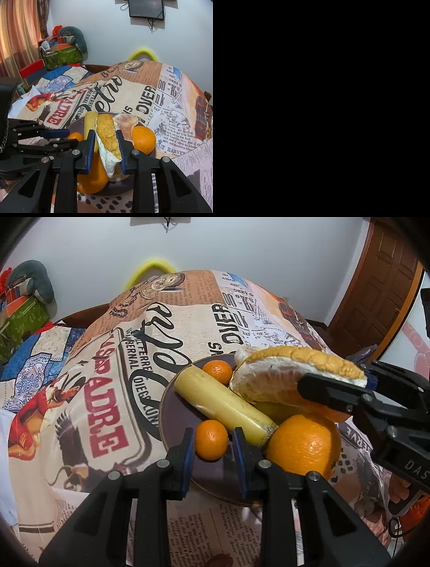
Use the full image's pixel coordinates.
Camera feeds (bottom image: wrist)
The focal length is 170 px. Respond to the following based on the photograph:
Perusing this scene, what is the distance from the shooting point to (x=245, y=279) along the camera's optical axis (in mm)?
462

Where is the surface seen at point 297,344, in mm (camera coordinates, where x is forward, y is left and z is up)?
(309, -171, 99)

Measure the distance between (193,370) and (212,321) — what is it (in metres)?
0.176

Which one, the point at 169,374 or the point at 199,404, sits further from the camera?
the point at 169,374

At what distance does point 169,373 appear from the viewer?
0.210 meters

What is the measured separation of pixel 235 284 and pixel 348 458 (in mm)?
493

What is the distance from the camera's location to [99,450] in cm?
11.5

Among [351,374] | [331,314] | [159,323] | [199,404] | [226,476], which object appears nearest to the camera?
[351,374]

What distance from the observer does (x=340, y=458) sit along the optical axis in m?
0.151

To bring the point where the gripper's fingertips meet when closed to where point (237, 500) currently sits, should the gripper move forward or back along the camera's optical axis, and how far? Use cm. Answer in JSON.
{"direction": "back", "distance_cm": 2.5}

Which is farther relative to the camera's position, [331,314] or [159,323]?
[331,314]

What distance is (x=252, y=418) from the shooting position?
5.42 inches

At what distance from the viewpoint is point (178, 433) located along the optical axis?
14.4 centimetres

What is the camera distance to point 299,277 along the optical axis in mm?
1203

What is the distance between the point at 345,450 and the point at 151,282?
571 millimetres

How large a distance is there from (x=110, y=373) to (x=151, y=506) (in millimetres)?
170

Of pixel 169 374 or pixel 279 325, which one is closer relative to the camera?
pixel 169 374

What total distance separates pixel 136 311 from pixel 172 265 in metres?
0.961

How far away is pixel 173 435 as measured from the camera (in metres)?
0.141

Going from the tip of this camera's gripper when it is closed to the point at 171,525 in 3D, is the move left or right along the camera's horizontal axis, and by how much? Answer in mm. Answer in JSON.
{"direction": "left", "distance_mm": 35}

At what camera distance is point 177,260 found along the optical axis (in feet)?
2.969

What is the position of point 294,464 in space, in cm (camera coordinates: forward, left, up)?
(8.7, -4.9, -4.6)

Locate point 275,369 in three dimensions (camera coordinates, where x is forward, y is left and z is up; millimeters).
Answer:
(110, -42, 15)

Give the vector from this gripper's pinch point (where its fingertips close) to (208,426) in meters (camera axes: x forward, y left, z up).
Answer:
(0.001, 0.006, 0.006)

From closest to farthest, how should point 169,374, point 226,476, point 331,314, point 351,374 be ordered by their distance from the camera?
point 351,374
point 226,476
point 169,374
point 331,314

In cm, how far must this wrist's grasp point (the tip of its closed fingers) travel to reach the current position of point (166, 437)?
4.3
